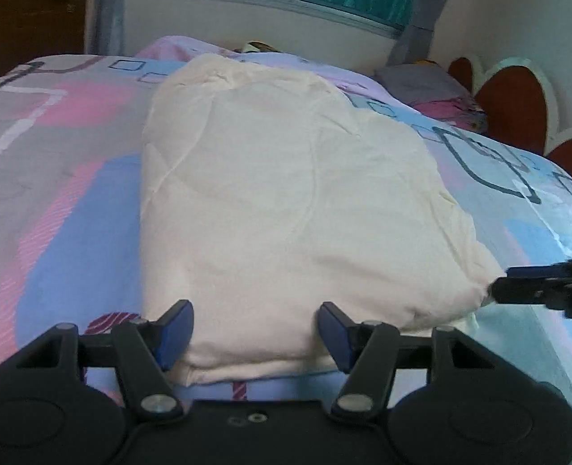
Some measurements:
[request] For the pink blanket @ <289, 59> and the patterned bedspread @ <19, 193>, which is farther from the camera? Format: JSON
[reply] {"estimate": "pink blanket"}
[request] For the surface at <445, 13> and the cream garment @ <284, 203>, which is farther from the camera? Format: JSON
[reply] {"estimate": "surface at <445, 13>"}
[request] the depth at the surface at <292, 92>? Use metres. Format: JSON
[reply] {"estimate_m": 0.24}
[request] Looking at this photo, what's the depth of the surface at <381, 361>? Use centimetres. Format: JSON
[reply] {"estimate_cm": 8}
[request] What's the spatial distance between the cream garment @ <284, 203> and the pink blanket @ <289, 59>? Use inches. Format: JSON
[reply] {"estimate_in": 32}
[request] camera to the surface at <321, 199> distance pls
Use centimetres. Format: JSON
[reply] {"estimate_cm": 19}
